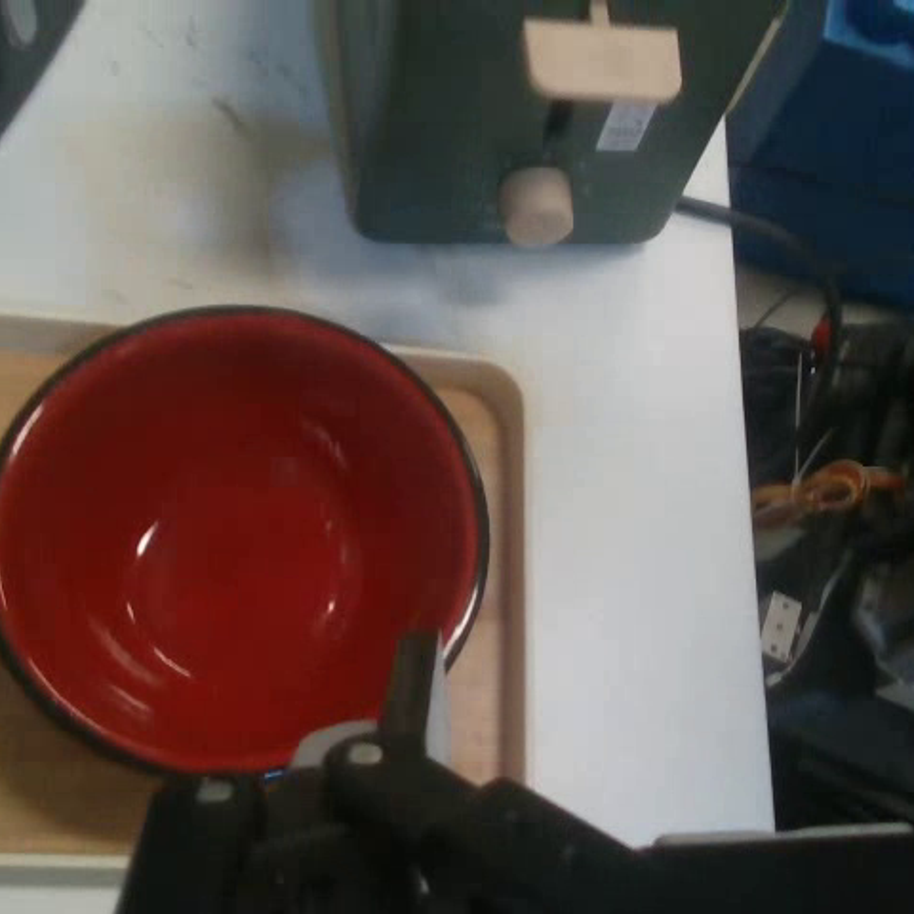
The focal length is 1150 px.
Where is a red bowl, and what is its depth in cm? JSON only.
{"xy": [235, 499], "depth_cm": 40.7}
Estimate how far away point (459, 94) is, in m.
0.399
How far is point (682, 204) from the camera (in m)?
0.517
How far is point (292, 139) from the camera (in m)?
0.496
